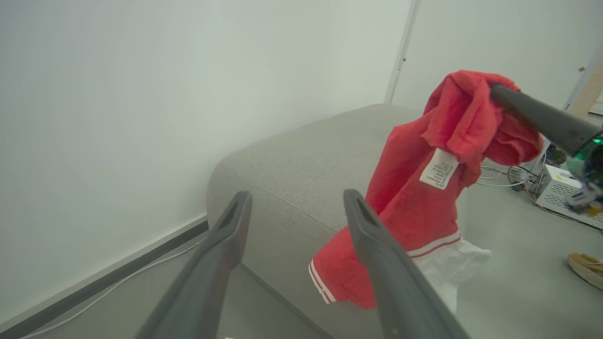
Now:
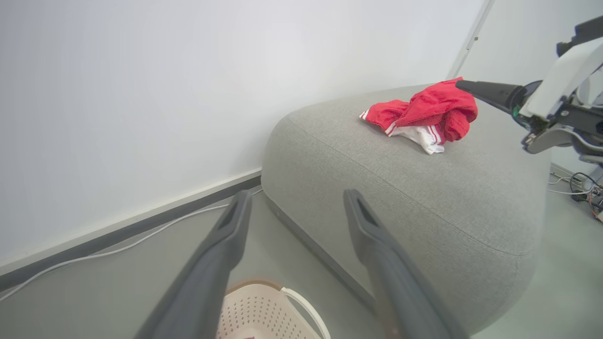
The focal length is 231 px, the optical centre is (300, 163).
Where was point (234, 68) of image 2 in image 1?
[162, 123]
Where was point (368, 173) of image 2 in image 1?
[293, 210]
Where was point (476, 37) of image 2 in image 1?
[404, 58]
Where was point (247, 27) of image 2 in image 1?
[168, 85]
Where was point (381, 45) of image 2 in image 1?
[313, 79]
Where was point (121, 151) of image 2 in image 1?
[47, 223]
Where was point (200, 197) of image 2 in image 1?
[146, 253]
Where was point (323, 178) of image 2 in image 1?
[256, 219]
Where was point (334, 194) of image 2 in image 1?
[268, 233]
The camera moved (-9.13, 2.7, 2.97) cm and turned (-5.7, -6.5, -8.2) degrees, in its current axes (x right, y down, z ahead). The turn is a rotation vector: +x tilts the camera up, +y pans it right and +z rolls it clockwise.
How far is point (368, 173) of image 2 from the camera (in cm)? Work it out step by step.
Same point in image 1: (293, 210)
Lens distortion: small
Without the rotation = (293, 210) rotated by (5.7, 6.5, 8.2) degrees = (314, 187)
Parallax in x = 314 - 368 = -54 px
Pixels from centre = 314 - 300 = 14 px
Depth = (focal length × move right - pixels from centre × move ahead) / parallax = (231 × (-9.13) - 14 × 2.97) / (-54) = (-2109.03 - 41.58) / (-54) = -2150.61 / (-54) = 39.8 cm
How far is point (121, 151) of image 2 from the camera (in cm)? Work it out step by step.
Same point in image 1: (47, 223)
Lens distortion: too large to triangulate
Estimated depth ≈ 44.9 cm
